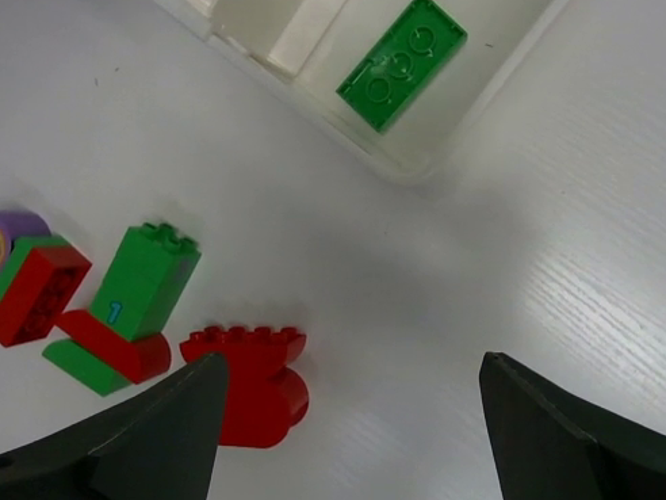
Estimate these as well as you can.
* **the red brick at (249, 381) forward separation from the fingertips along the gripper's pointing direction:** 0.068 metres
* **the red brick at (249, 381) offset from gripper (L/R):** left 0.056 metres
